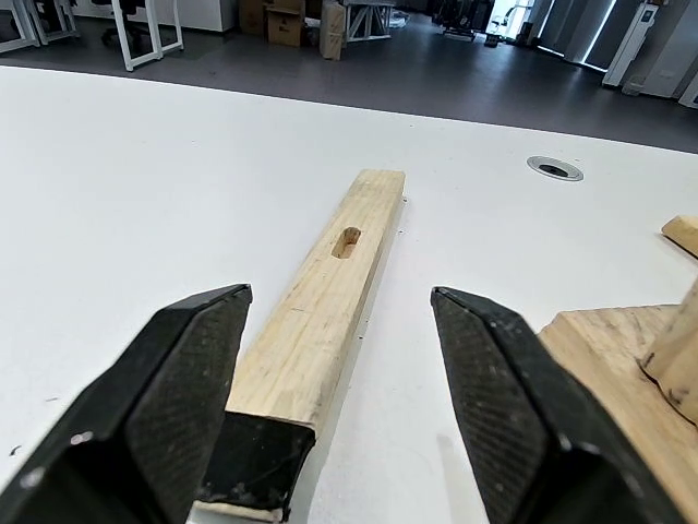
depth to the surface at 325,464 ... 12 cm
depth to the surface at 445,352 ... 9 cm
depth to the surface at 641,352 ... 14 cm
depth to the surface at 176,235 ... 20 cm
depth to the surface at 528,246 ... 24 cm
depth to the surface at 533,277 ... 22 cm
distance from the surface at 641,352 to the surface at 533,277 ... 8 cm
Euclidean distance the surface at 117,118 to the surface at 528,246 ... 39 cm
